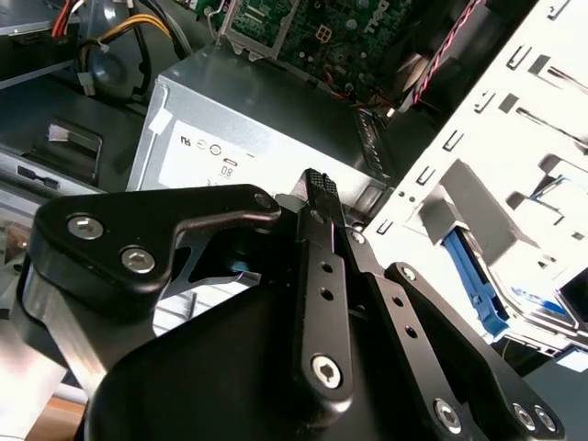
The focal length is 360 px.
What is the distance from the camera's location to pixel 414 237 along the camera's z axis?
42.6 cm

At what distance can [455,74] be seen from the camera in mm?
177

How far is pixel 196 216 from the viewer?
0.305 feet

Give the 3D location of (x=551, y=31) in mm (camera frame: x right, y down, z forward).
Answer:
(109, -79, 152)

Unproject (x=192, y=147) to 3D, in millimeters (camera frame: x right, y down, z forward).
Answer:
(-57, -40, 205)

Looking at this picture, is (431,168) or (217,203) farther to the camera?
(431,168)

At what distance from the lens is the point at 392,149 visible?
0.263m

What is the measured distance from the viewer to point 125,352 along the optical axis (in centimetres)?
6.6

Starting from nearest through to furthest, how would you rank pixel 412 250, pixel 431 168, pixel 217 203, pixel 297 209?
1. pixel 217 203
2. pixel 297 209
3. pixel 431 168
4. pixel 412 250

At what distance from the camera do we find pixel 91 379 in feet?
0.212

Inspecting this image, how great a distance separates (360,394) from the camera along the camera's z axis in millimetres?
72

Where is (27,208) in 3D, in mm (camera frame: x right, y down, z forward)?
(-161, -6, 217)

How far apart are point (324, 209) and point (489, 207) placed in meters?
0.218

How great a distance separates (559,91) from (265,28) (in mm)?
265

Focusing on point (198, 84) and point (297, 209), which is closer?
point (297, 209)

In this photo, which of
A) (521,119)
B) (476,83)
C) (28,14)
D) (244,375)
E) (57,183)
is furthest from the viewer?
(521,119)

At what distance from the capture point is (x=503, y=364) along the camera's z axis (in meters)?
0.091

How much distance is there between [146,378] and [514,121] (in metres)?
0.382

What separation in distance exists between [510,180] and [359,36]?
0.217m

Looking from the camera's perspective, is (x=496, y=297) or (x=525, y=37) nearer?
(x=525, y=37)

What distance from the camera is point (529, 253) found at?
0.827 feet

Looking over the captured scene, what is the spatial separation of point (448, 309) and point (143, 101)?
0.331 m

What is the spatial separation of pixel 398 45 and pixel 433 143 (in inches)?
4.19
